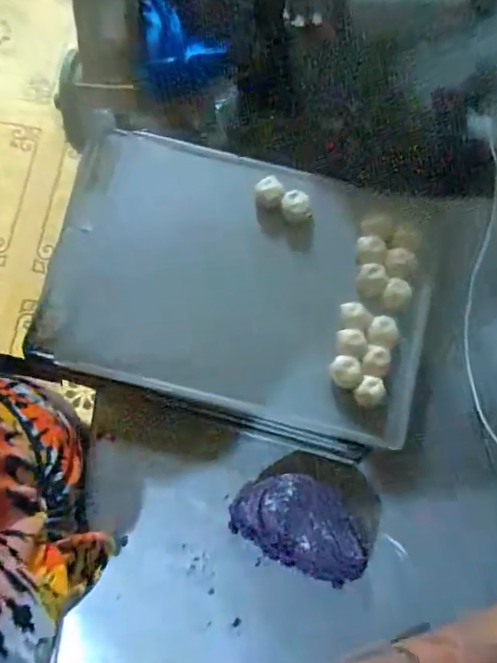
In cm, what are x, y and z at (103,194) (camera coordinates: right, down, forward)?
(-19.8, -18.7, 65.4)

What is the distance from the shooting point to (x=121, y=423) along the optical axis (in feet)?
2.019

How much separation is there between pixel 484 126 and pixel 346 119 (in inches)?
7.63

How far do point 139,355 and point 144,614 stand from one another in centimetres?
31.1

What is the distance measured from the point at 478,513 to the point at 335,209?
0.423 metres

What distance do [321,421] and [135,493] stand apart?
0.838ft

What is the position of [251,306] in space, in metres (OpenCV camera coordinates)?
(0.004, -0.033, 0.634)

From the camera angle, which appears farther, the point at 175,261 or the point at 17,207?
the point at 17,207

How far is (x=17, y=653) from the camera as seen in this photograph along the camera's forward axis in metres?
0.279

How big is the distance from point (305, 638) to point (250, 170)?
0.581m

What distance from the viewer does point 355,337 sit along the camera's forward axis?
0.593 meters

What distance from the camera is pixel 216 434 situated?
0.617 metres

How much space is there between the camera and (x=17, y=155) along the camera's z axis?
1.540m

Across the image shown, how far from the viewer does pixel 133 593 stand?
1.903ft

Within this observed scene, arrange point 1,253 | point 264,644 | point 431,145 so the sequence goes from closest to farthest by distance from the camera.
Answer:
point 264,644 → point 431,145 → point 1,253

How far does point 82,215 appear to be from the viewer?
64.9cm

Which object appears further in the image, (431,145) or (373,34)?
(431,145)

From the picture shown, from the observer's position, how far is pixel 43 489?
446 millimetres

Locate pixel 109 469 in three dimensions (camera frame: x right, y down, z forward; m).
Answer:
(-0.178, 0.177, 0.613)

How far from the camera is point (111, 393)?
609mm

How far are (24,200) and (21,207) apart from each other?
26mm

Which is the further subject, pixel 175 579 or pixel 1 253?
pixel 1 253

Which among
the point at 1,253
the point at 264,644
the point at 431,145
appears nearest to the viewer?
the point at 264,644
